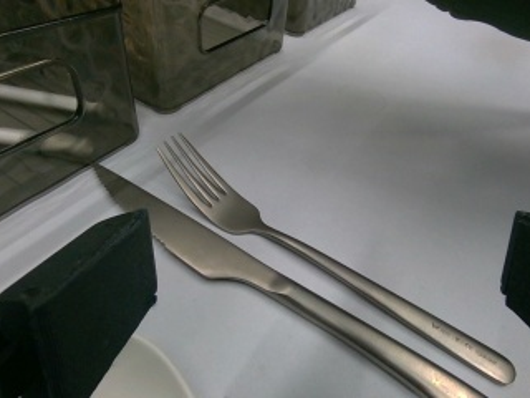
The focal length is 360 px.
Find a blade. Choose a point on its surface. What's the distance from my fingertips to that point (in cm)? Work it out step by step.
Where the fingertips would meet: at (327, 223), depth ≈ 11.4 cm
Blade: at (192, 242), depth ≈ 17.2 cm
Forward = object depth − fingertip depth = 17.2 − 11.4 = 5.8 cm
Right of the fingertips ≈ -5.9 cm
Down from the fingertips ≈ 1.3 cm
Total distance = √(forward² + right² + down²) = √(5.8² + (-5.9)² + 1.3²) = 8.4 cm
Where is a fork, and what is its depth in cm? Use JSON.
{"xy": [219, 203], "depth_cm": 19.4}
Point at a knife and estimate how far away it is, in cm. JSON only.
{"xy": [212, 256], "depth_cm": 16.9}
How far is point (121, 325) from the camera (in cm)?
7.6
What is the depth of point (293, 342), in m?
0.151
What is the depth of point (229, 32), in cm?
28.6
